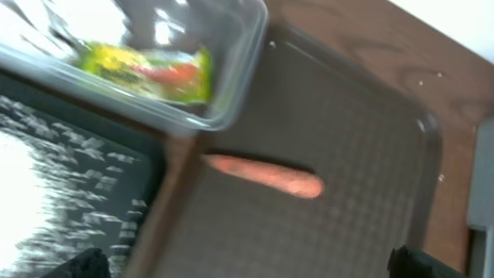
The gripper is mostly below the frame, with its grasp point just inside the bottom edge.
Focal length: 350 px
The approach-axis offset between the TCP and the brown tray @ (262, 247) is 8.2 inches.
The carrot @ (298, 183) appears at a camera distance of 14.9 inches.
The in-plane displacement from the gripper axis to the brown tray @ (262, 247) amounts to 0.6 inches right and 7.4 inches down.
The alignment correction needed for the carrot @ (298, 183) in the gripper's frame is 2.2 inches right and 5.3 inches down.
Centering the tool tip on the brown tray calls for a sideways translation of 0.6 inches right.
